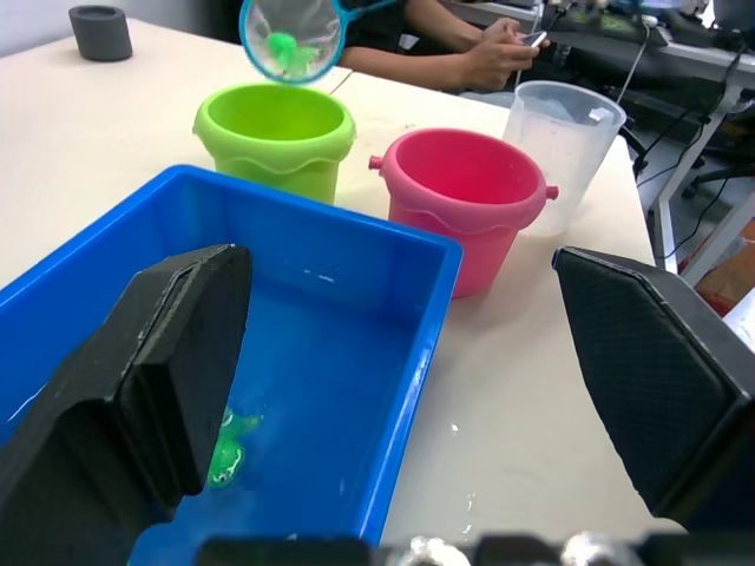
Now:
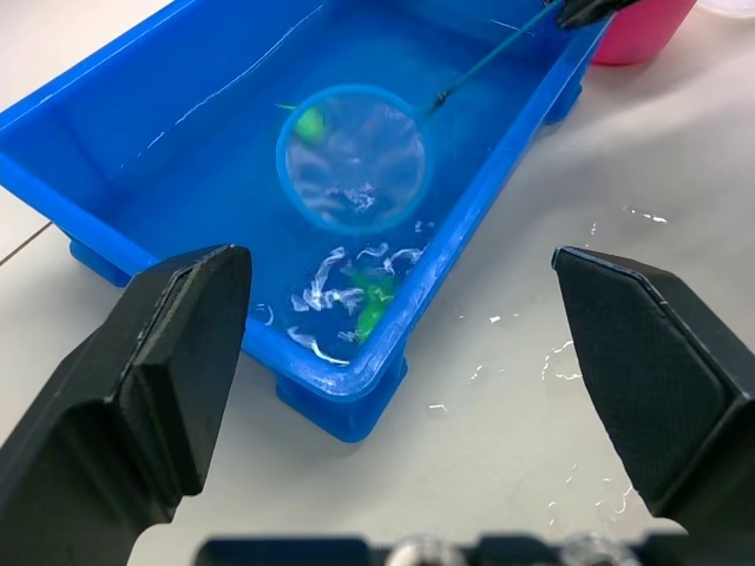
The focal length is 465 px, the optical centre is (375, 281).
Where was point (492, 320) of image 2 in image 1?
out of view
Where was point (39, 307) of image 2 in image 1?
out of view
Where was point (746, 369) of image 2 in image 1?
on the gripper
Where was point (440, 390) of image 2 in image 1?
out of view
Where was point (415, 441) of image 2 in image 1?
out of view
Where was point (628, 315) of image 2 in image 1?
on the gripper
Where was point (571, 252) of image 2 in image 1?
on the gripper
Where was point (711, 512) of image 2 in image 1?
on the gripper
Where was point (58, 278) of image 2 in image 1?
out of view
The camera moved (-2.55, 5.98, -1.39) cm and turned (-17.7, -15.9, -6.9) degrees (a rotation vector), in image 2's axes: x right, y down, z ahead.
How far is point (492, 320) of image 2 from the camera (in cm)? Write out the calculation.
Match in image 1: out of view, so can't triangulate
Depth by eye ≈ 25.2 cm
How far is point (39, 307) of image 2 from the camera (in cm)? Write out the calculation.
Match in image 1: out of view, so can't triangulate
Depth by eye ≈ 24.6 cm
